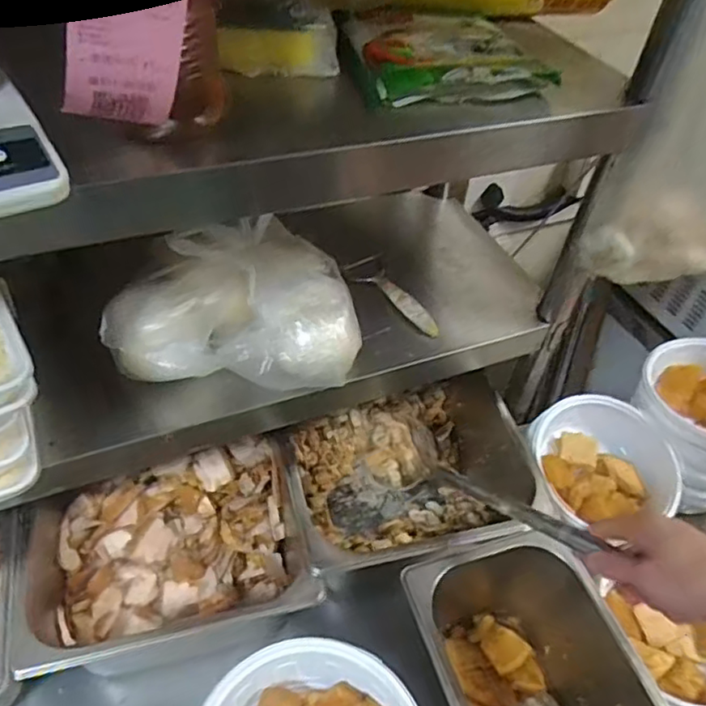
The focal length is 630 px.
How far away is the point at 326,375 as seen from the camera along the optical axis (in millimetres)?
578

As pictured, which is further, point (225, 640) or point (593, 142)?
point (225, 640)

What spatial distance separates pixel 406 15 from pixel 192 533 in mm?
561

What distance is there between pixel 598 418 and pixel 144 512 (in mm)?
552

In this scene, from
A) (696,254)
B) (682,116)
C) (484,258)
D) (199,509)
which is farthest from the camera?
(484,258)

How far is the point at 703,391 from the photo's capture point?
0.85m

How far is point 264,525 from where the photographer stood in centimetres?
68.7

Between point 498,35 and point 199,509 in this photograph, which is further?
point 199,509

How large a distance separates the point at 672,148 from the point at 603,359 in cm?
73.3

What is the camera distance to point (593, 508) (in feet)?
2.38

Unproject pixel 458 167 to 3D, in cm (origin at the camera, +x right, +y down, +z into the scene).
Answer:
(16.0, -28.1, 94.4)

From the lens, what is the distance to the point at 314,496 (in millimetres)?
792

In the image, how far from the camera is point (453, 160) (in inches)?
37.12

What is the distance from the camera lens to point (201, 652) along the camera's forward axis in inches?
26.49

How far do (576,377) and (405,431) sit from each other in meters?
0.71

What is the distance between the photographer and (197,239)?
0.58m

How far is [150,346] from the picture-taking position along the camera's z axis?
0.54m

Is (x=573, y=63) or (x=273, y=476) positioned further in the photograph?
(x=273, y=476)

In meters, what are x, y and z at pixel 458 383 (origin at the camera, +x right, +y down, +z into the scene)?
(0.137, 0.039, 0.810)

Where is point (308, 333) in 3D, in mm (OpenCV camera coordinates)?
(-40, -18, 560)

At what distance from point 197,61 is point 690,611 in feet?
1.65

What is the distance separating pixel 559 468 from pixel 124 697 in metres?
0.53

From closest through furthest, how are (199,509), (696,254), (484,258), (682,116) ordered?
(682,116) < (696,254) < (199,509) < (484,258)
